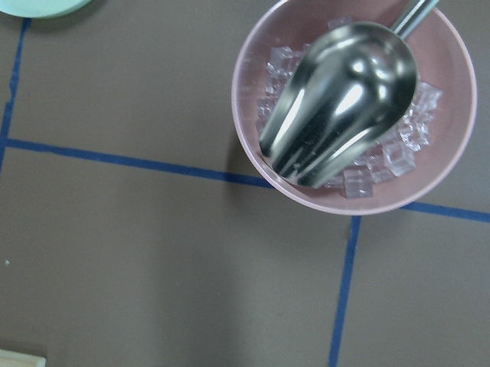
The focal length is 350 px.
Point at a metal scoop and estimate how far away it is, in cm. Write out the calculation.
Pixel: (349, 91)
Endpoints: (306, 54), (402, 115)
Size in pixels = sqrt((402 - 306)^2 + (115 - 54)^2) = 114 px
True size ≈ 9.6 cm
Depth = focal length * true size / size in pixels = 350 * 9.6 / 114 = 29.5 cm
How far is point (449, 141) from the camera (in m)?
0.307
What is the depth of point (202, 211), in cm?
38.9
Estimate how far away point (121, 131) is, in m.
0.395
